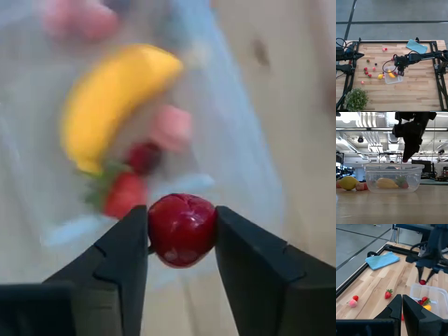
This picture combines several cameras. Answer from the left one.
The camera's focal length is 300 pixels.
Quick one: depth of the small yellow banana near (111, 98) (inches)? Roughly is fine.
7 inches

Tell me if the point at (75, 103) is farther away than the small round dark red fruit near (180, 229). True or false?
true

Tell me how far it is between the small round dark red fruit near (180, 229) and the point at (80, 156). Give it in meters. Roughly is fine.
0.11 meters

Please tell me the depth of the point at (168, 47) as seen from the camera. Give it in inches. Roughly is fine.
8 inches

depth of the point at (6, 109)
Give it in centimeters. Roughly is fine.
22 centimeters

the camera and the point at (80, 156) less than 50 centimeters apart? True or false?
true

